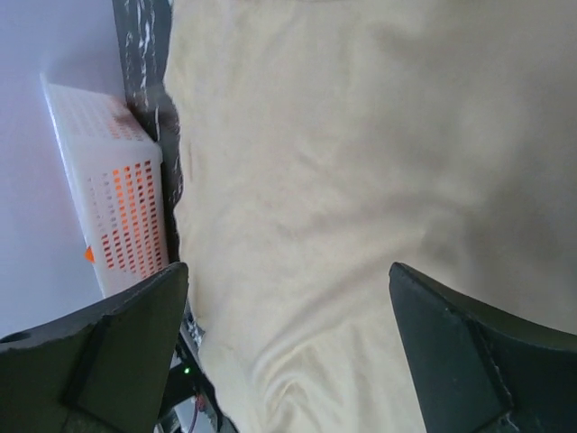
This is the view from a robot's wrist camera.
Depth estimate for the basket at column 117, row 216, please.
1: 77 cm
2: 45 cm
2

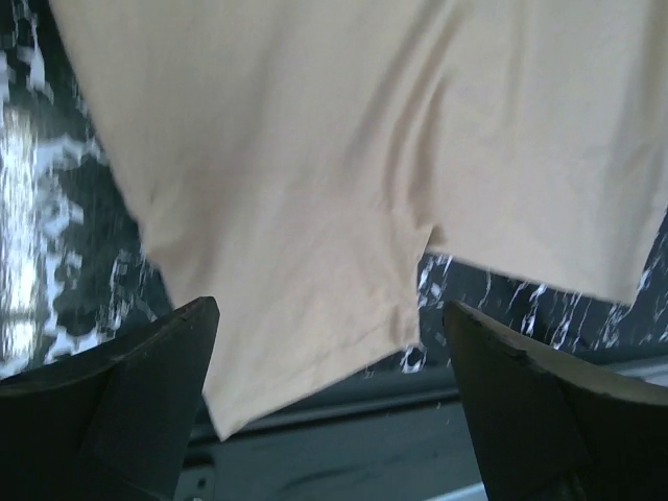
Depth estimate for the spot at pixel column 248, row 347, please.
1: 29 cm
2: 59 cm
1

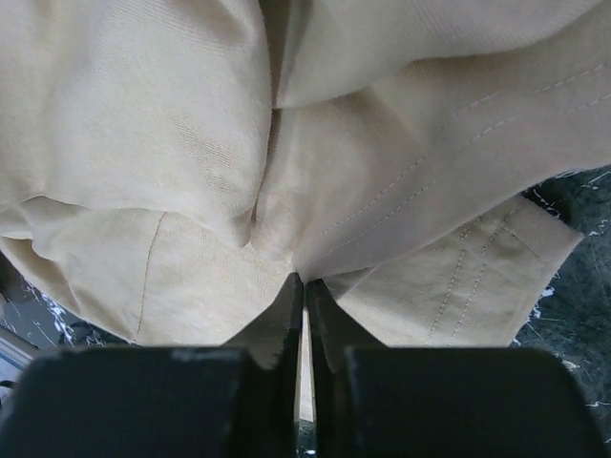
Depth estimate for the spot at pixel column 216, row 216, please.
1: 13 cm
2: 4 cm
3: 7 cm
1

